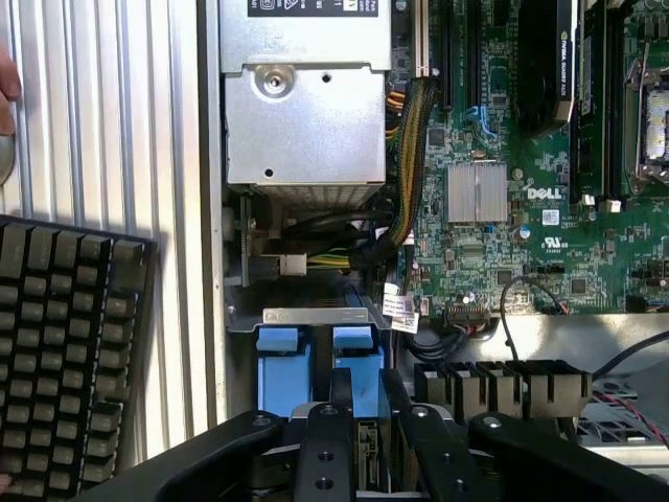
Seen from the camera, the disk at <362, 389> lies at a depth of 17.5 cm.
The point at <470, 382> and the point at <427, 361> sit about 6.1 cm from each other.
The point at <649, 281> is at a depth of 31.5 cm.
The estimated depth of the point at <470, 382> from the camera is 24.1 cm.
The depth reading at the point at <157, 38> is 32.5 cm.
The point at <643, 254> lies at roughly 31.6 cm from the camera.
